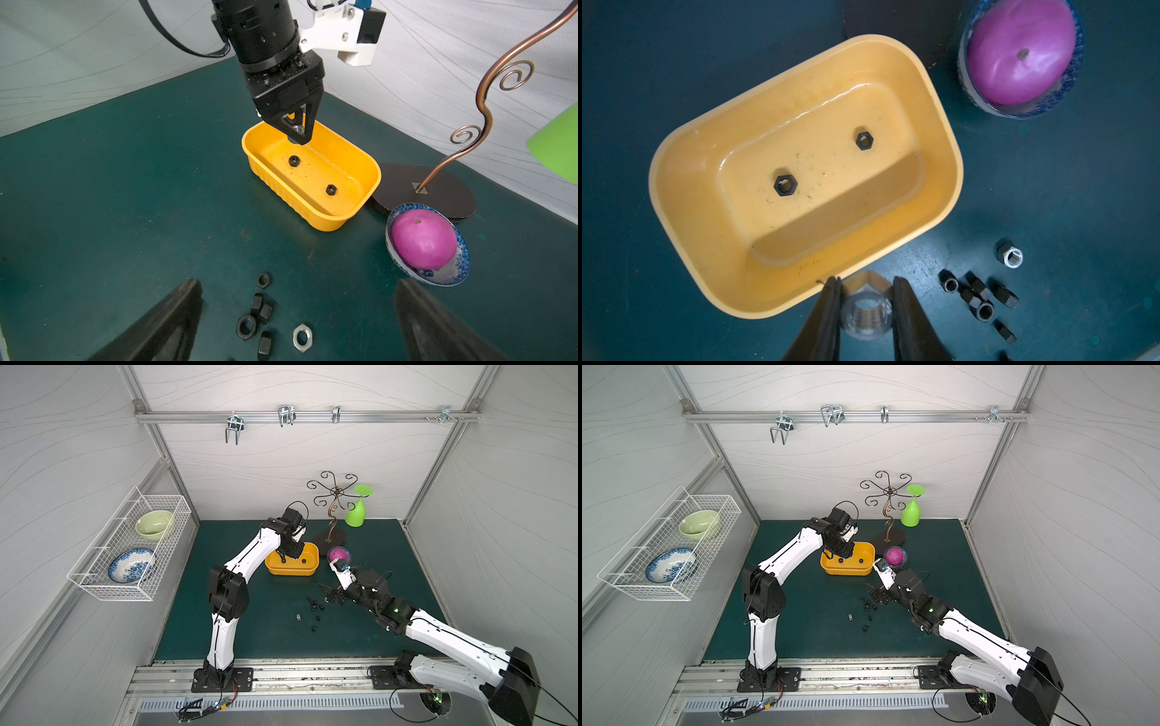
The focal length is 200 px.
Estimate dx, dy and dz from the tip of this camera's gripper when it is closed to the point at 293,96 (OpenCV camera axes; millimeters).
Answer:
(-1, -122, 98)

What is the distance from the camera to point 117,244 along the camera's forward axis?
0.307 metres

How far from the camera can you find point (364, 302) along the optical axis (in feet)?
0.968

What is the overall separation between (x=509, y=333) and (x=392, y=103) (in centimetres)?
46.7

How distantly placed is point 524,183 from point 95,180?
878mm

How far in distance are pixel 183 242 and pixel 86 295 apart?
0.398 ft

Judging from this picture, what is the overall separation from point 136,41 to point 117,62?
0.222 feet

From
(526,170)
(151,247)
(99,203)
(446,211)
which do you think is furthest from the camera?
(526,170)

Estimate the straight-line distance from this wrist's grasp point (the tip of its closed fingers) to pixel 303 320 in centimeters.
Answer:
22.0

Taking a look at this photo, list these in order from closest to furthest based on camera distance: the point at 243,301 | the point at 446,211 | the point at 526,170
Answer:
the point at 243,301 < the point at 446,211 < the point at 526,170

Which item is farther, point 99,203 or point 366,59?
point 99,203

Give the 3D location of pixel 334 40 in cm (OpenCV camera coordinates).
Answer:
(3.7, -11.9, 19.0)

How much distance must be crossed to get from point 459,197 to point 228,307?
46.1cm

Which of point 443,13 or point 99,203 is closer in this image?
point 99,203

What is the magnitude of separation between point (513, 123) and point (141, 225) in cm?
71.8

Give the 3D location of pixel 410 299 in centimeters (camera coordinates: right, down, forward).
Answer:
(5.0, 4.9, 8.7)

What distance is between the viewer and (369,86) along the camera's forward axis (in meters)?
0.552

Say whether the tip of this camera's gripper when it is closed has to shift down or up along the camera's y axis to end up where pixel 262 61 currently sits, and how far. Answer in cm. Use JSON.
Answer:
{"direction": "up", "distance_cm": 14.5}

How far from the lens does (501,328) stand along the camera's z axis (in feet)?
0.957

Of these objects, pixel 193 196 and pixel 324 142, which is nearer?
pixel 193 196

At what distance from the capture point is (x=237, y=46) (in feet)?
0.569

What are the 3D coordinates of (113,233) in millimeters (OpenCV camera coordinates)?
(-282, 83, 316)

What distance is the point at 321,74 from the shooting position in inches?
7.71

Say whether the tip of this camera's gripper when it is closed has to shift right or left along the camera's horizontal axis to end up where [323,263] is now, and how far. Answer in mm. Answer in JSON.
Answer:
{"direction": "right", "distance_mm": 46}

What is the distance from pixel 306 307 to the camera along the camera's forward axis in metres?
0.283

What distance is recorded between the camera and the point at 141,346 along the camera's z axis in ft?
0.204

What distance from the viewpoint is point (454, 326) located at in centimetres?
6.8
